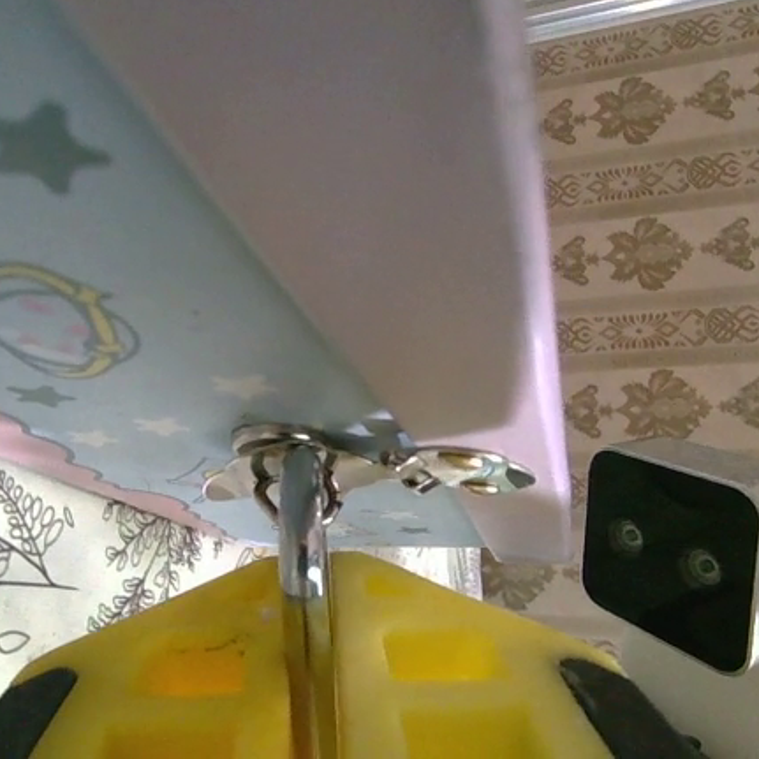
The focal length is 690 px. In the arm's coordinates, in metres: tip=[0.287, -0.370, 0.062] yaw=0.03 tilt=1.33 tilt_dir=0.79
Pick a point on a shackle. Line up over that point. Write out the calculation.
Shackle: at (298, 511)
Spot straight below the gripper: (50, 583)
Error right in the picture ≈ -0.017 m (measured parallel to the ground, though from here the point appears right of the landing spot)
Error up in the picture ≈ 0.010 m
Picture right, in the arm's axes = (cos(yaw), sin(yaw)) = (cos(0.03), sin(0.03)) = (1.000, 0.030)
Picture up, in the arm's axes = (-sin(yaw), cos(yaw)) = (-0.030, 1.000)
Move = error right · picture right + error up · picture up = -0.017 · (1.000, 0.030) + 0.010 · (-0.030, 1.000) = (-0.017, 0.009) m
Target = tip + move = (0.287, -0.370) + (-0.017, 0.009) = (0.270, -0.361) m
Distance to move = √((-0.017)² + 0.009²) = 0.019 m
Lined up before moving (within 0.02 m)? 0.019 < 0.02, so yes
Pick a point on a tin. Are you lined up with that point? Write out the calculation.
Tin: at (263, 125)
Spot straight below the gripper: (50, 583)
Error right in the picture ≈ -0.057 m (measured parallel to the ground, though from here the point appears right of the landing spot)
Error up in the picture ≈ 0.033 m
Picture right, in the arm's axes = (cos(yaw), sin(yaw)) = (cos(0.03), sin(0.03)) = (1.000, 0.030)
Picture up, in the arm's axes = (-sin(yaw), cos(yaw)) = (-0.030, 1.000)
Move = error right · picture right + error up · picture up = -0.057 · (1.000, 0.030) + 0.033 · (-0.030, 1.000) = (-0.058, 0.031) m
Target = tip + move = (0.287, -0.370) + (-0.058, 0.031) = (0.229, -0.339) m
Distance to move = √((-0.058)² + 0.031²) = 0.066 m
Lined up (within 0.02 m)? 0.066 ≥ 0.02, so no
